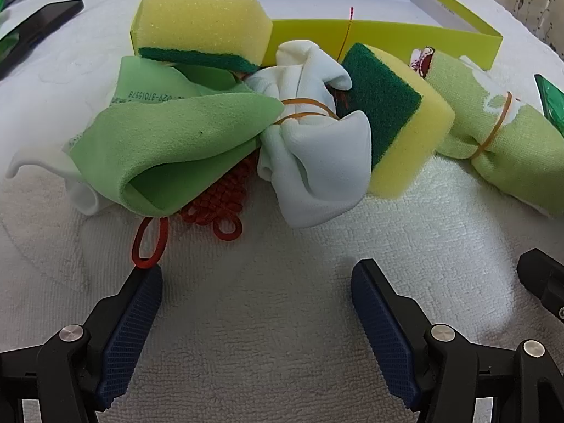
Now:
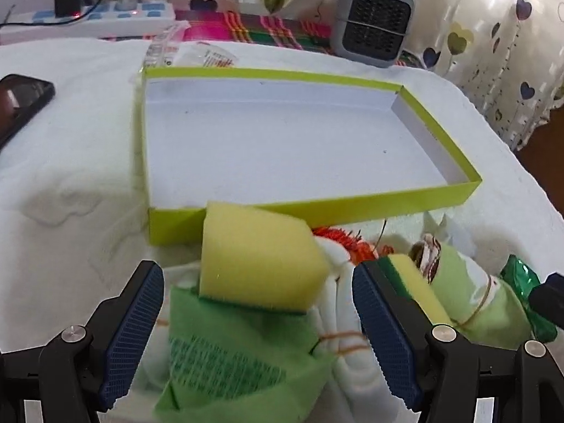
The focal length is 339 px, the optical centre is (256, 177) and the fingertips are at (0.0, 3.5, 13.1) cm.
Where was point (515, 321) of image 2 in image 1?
[556, 152]
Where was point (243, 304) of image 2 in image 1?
[179, 52]
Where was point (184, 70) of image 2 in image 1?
out of view
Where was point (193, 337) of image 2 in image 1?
[131, 92]
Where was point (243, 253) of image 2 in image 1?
[180, 7]
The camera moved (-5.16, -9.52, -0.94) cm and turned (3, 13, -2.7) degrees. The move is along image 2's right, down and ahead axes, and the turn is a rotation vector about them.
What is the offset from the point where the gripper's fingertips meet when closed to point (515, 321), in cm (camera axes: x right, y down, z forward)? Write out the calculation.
Same point in image 1: (556, 152)
Lens distortion: too large to triangulate
Depth by eye ≈ 15.7 cm
Right of the camera ≈ 16.9 cm
Down from the camera ≈ 9.3 cm
Offset = (right, down, depth) - fingertips = (16.9, 9.3, 15.7) - (0.0, 3.5, 13.1) = (16.9, 5.8, 2.6) cm
Between the fingers? no
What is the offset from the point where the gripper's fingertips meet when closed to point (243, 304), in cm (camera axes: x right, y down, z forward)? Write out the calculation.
Same point in image 1: (179, 52)
Lens distortion: small
With the camera's turn undone = (179, 52) rotated by (-3, -13, 2.7) degrees = (101, 57)
Shift in y = 57 - 304 = -247 px
Pixels from centre = 57 - 177 = -120 px
Depth = (focal length * move down - pixels from centre * move ahead) / shift = (339 * (-9.52) - (-120) * (-0.94)) / (-247) = (-3227.28 - 112.8) / (-247) = -3340.08 / (-247) = 13.5 cm
Right of the camera ≈ -0.5 cm
Down from the camera ≈ 5.3 cm
Offset = (right, down, depth) - fingertips = (-0.5, 5.3, 13.5) - (0.0, 3.5, 13.1) = (-0.5, 1.8, 0.4) cm
Between the fingers? no
